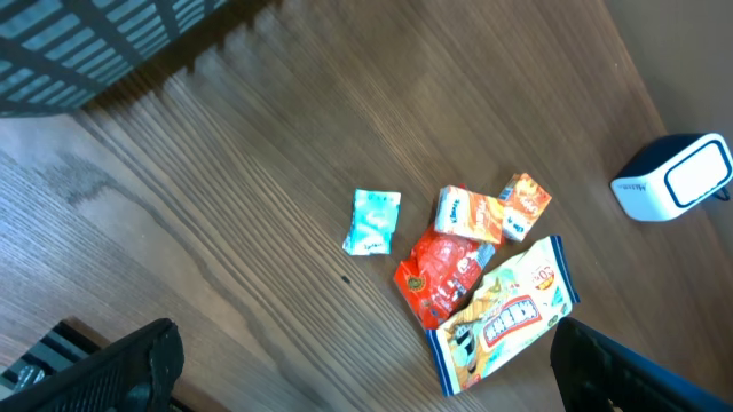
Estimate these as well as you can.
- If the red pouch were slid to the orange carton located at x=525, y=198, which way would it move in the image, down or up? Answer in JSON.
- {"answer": "up"}
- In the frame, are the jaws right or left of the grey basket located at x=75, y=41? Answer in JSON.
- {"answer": "right"}
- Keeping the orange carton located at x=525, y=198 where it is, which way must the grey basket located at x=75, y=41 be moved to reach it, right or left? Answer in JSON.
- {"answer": "right"}
